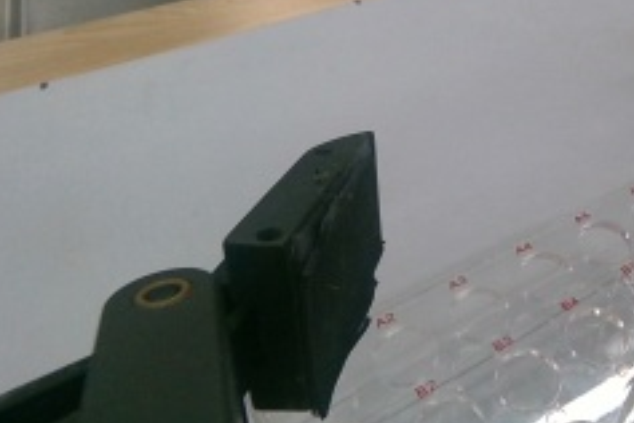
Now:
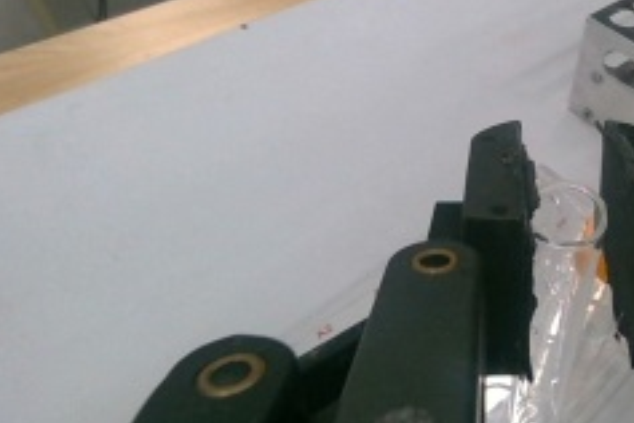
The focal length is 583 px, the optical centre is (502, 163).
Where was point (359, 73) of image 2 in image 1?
[467, 58]
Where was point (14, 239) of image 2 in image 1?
[106, 181]
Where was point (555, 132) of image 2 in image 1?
out of view
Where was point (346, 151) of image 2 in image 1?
[442, 135]
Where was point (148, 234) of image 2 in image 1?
[230, 194]
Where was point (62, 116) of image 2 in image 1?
[173, 70]
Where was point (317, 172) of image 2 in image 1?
[408, 153]
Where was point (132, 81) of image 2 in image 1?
[243, 44]
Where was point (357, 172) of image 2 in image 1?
[450, 158]
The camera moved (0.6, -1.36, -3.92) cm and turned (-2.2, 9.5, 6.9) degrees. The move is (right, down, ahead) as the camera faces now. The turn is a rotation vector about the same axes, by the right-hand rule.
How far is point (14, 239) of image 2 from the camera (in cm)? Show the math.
In image 1: (106, 181)
Lens distortion: small
With the camera's turn undone = (106, 181) rotated by (2.2, -9.5, -6.9) degrees = (-49, 220)
Disparity in x = -49 - 14 = -63 px
Pixels from centre = -49 - 502 = -551 px
Depth = (focal length * move right - pixels from centre * move ahead) / disparity = (583 * 0.6 - (-551) * (-3.92)) / (-63) = (349.8 - 2159.92) / (-63) = -1810.12 / (-63) = 28.7 cm
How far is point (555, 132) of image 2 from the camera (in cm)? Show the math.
In image 1: out of view, so can't triangulate
Depth by eye ≈ 38.1 cm
